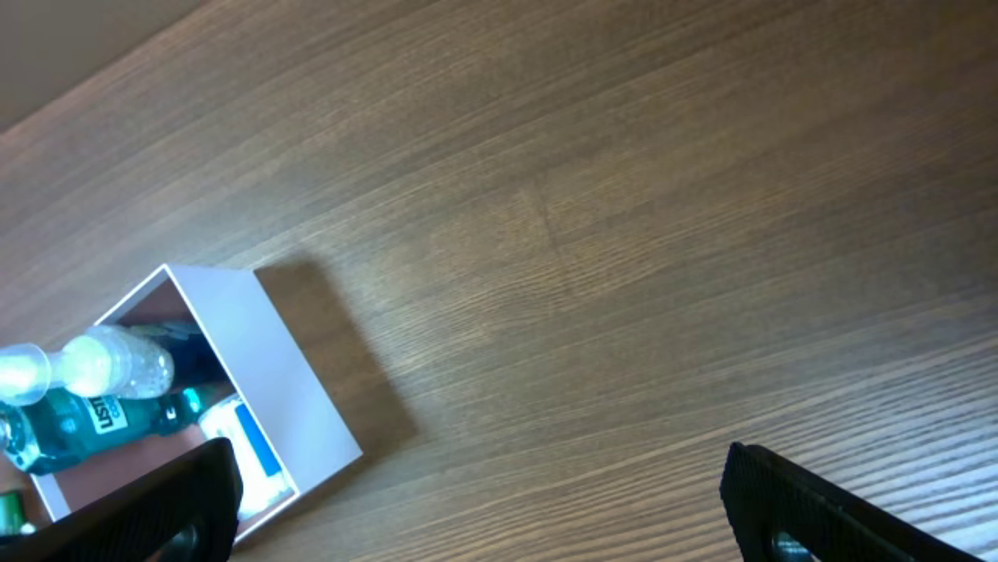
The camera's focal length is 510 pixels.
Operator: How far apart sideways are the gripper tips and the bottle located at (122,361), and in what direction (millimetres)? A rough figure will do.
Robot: My estimate is 255 mm to the left.
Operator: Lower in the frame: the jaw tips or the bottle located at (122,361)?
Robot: In the frame, the jaw tips appear lower than the bottle located at (122,361).
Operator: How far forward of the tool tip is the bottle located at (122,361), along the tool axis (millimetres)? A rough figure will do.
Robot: Roughly 213 mm.
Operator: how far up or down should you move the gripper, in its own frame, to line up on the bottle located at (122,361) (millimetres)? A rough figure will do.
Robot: Move 121 mm down.
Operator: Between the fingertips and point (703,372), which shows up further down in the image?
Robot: In the image, the fingertips appear further down.
